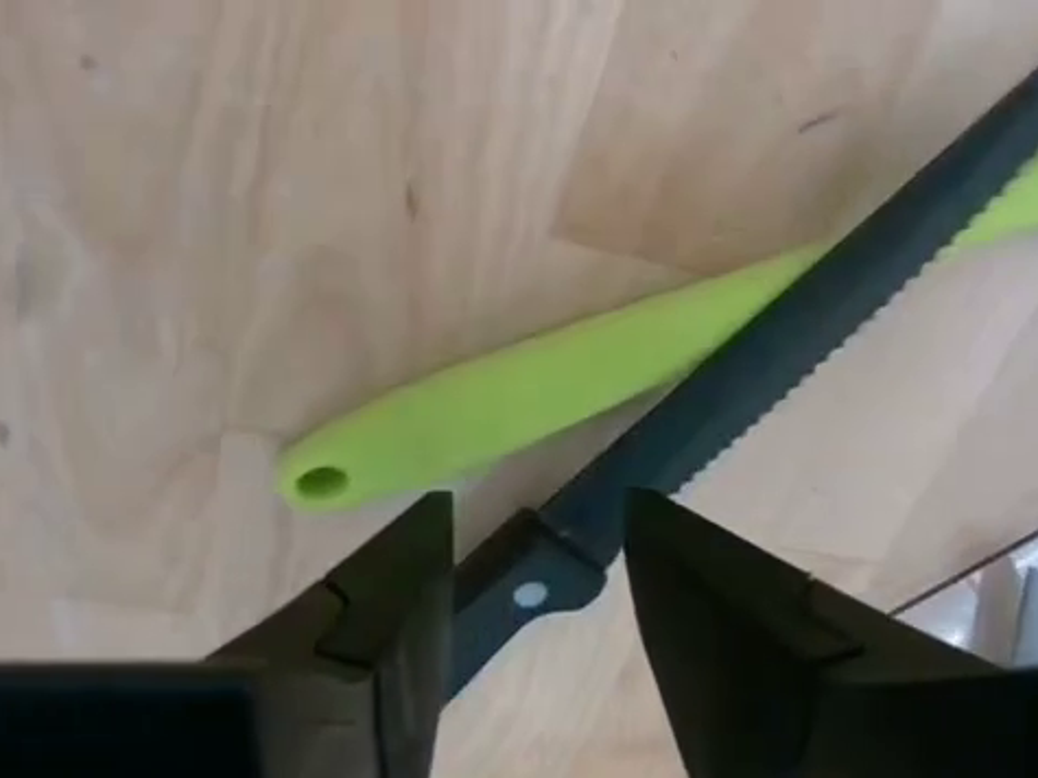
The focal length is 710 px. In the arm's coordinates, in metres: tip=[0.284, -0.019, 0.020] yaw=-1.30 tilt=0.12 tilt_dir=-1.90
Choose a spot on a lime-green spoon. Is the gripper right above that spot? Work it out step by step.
Lime-green spoon: pixel (529, 394)
Spot straight below the gripper: (516, 457)
Error right in the image ≈ 0.000 m
Error up in the image ≈ 0.016 m
Image right, in the arm's axes = (cos(yaw), sin(yaw)) = (cos(-1.30), sin(-1.30)) = (0.267, -0.964)
Image up, in the arm's axes = (-sin(yaw), cos(yaw)) = (0.964, 0.267)
Move = error right × image right + error up × image up = 0.000 × (0.267, -0.964) + 0.016 × (0.964, 0.267) = (0.015, 0.004) m
New position = tip + move = (0.284, -0.019) + (0.015, 0.004) = (0.299, -0.015) m
Length of the move = √(0.015² + 0.004²) = 0.016 m
Lined up (within 0.02 m)? 0.016 < 0.02, so yes
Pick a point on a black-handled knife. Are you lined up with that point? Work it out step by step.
Black-handled knife: pixel (816, 307)
Spot straight below the gripper: (516, 457)
Error right in the image ≈ 0.042 m
Error up in the image ≈ 0.030 m
Image right, in the arm's axes = (cos(yaw), sin(yaw)) = (cos(-1.30), sin(-1.30)) = (0.267, -0.964)
Image up, in the arm's axes = (-sin(yaw), cos(yaw)) = (0.964, 0.267)
Move = error right × image right + error up × image up = 0.042 × (0.267, -0.964) + 0.030 × (0.964, 0.267) = (0.040, -0.032) m
New position = tip + move = (0.284, -0.019) + (0.040, -0.032) = (0.324, -0.051) m
Length of the move = √(0.040² + (-0.032)²) = 0.051 m
Lined up (within 0.02 m)? 0.051 ≥ 0.02, so no
